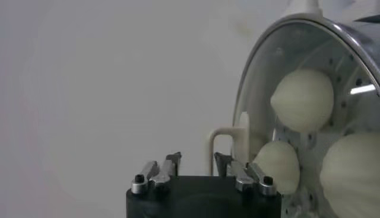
| the baozi at (303, 99) range from camera (inches) | 9 |
| the handle at (225, 145) depth estimate (inches) | 21 |
| estimated 3D distance, the cover at (261, 83) to the baozi at (303, 99) (inches) | 3 |
| the cover at (261, 83) camera distance (inches) | 11 |
| the surface at (73, 128) camera distance (inches) | 20 |
| camera range to the surface at (155, 16) (inches) | 21 |
